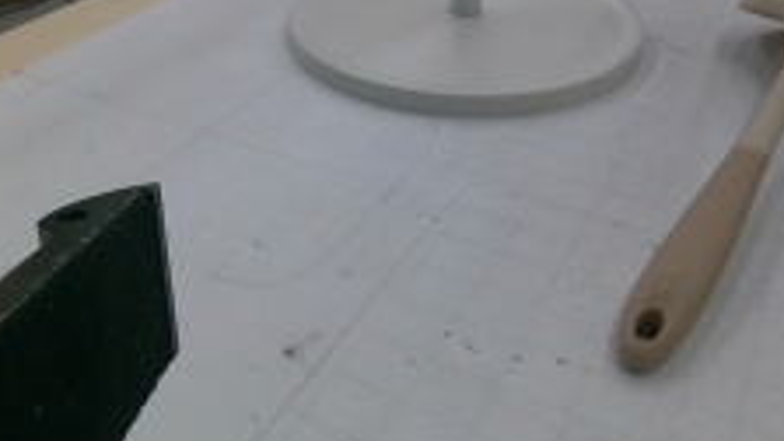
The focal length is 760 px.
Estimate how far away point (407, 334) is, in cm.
26.1
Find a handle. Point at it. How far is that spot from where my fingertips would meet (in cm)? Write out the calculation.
Where the fingertips would meet: pixel (495, 232), depth ≈ 11.4 cm
Handle: pixel (684, 267), depth ≈ 26.6 cm
Ahead = object depth − fingertip depth = 26.6 − 11.4 = 15.2 cm
Right of the fingertips ≈ 7.9 cm
Down from the fingertips ≈ 2.3 cm
Total distance = √(ahead² + right² + down²) = √(15.2² + 7.9² + 2.3²) = 17.3 cm
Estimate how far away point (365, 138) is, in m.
0.36
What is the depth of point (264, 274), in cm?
28.5
